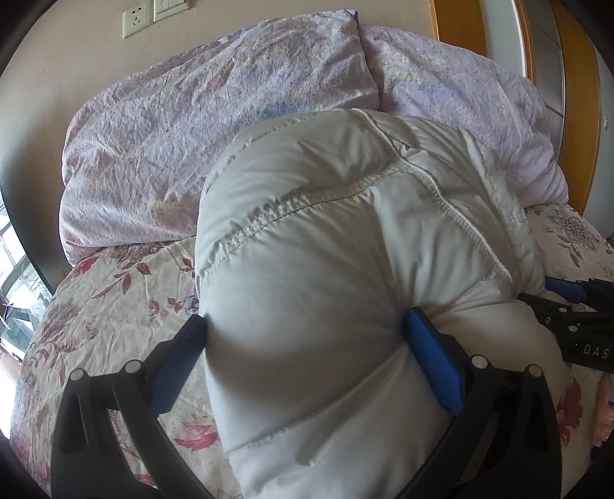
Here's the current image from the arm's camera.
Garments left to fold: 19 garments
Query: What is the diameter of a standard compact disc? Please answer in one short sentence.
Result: A standard compact disc is 12 centimetres in diameter.
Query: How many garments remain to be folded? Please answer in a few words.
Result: 19 garments
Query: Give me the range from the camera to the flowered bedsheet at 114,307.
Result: It's about 209 millimetres away.
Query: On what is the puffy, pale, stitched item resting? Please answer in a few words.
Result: A flowered bedsheet
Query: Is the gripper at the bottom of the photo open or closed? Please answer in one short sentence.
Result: The gripper is open, with its two fingers spread apart.
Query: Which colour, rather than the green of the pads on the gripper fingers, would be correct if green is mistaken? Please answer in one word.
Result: Blue
